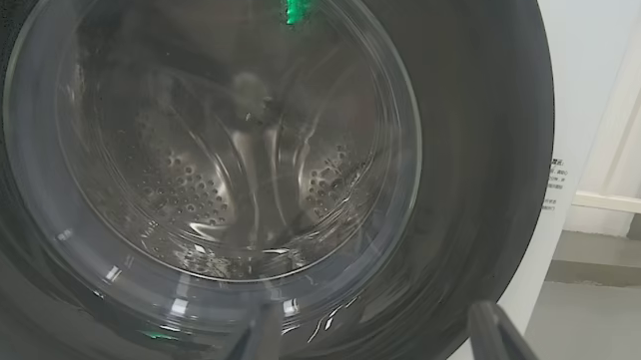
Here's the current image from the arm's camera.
Prompt: Say the depth of pixel [433, 211]. (in centimeters) Roughly is fine.
Response: I'd say 40 centimetres.

Prompt: What's the camera depth reading for pixel [306, 104] in centimeters? Roughly is fine.
Response: About 41 centimetres from the camera.

Prompt: Depth reading at pixel [144, 294] in centimeters? Roughly is fine.
Response: Looks like 44 centimetres.

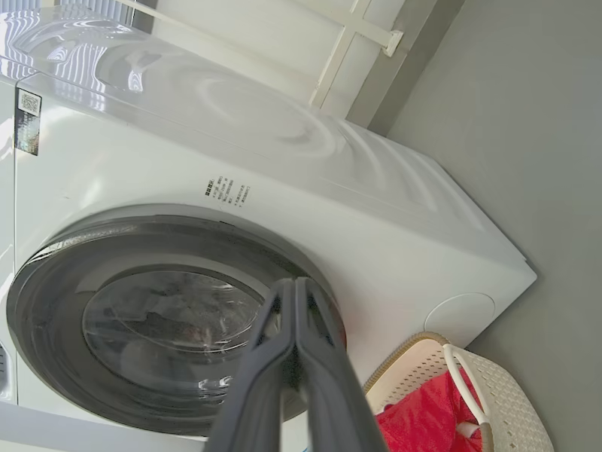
Prompt: Say the depth of the door at pixel [43, 313]. (in centimeters) Roughly is fine.
Response: I'd say 45 centimetres.

Prompt: What's the camera depth reading for pixel [25, 84] in centimeters? Roughly is fine.
Response: About 36 centimetres from the camera.

Prompt: Depth reading at pixel [463, 300] in centimeters? Roughly is fine.
Response: Looks like 55 centimetres.

